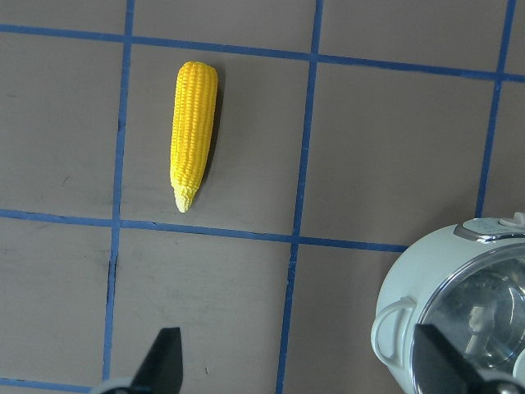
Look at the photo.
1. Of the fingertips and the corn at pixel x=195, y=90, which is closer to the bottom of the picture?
The fingertips are closer to the bottom edge than the corn at pixel x=195, y=90.
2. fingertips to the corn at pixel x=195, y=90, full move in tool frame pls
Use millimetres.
95 millimetres left, 154 millimetres up and 309 millimetres forward in the hand's frame.
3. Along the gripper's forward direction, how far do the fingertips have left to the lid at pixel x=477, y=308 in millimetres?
Looks like 307 millimetres.
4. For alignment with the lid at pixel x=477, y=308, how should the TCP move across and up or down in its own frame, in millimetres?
To center the lid at pixel x=477, y=308 on the tool axis, the gripper moves 255 millimetres right and 115 millimetres down.
